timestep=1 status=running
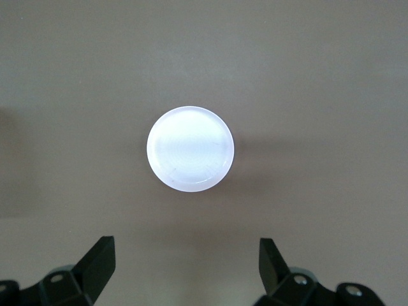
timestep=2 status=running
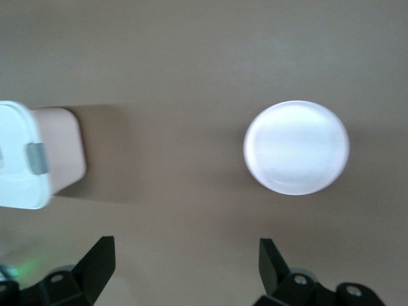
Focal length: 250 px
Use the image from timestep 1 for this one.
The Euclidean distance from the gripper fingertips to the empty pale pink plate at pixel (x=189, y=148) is 14.8 in.
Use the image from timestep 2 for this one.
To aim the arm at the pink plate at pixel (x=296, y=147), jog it 7.4 in right and 1.4 in up.
